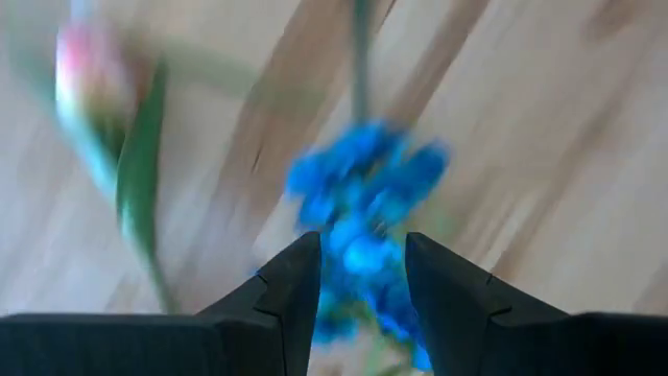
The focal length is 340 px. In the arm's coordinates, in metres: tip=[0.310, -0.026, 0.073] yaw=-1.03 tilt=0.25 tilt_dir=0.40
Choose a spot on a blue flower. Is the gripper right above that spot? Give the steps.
Blue flower: at (365, 193)
Going straight down, the gripper lands at: (352, 215)
Error right in the picture ≈ 0.007 m
Error up in the picture ≈ 0.011 m
Picture right, in the arm's axes = (cos(yaw), sin(yaw)) = (cos(-1.03), sin(-1.03)) = (0.515, -0.857)
Picture up, in the arm's axes = (-sin(yaw), cos(yaw)) = (0.857, 0.515)
Move = error right × picture right + error up × picture up = 0.007 × (0.515, -0.857) + 0.011 × (0.857, 0.515) = (0.013, 0.000) m
Target = tip + move = (0.310, -0.026) + (0.013, 0.000) = (0.323, -0.026) m
Length of the move = √(0.013² + 0.000²) = 0.013 m
Lined up (within 0.02 m)? 0.013 < 0.02, so yes
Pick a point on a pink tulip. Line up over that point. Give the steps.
Pink tulip: at (89, 73)
Going straight down, the gripper lands at: (352, 215)
Error right in the picture ≈ -0.139 m
Error up in the picture ≈ 0.075 m
Picture right, in the arm's axes = (cos(yaw), sin(yaw)) = (cos(-1.03), sin(-1.03)) = (0.515, -0.857)
Picture up, in the arm's axes = (-sin(yaw), cos(yaw)) = (0.857, 0.515)
Move = error right × picture right + error up × picture up = -0.139 × (0.515, -0.857) + 0.075 × (0.857, 0.515) = (-0.007, 0.158) m
Target = tip + move = (0.310, -0.026) + (-0.007, 0.158) = (0.303, 0.132) m
Length of the move = √((-0.007)² + 0.158²) = 0.158 m
Lined up to begin with (within 0.02 m)? 0.158 ≥ 0.02, so no
